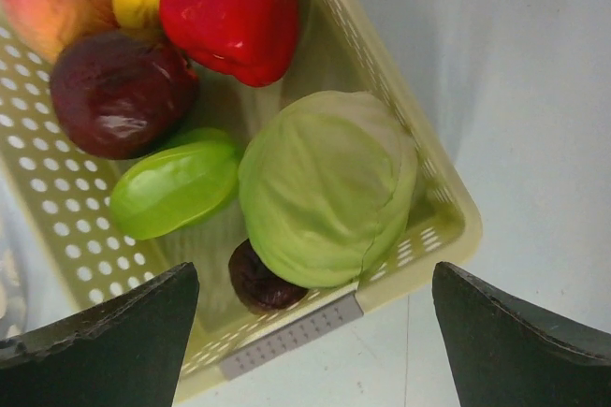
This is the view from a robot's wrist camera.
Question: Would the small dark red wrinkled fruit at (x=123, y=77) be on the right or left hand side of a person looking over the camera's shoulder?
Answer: left

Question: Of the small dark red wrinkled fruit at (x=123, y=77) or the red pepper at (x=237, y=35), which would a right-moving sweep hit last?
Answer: the red pepper

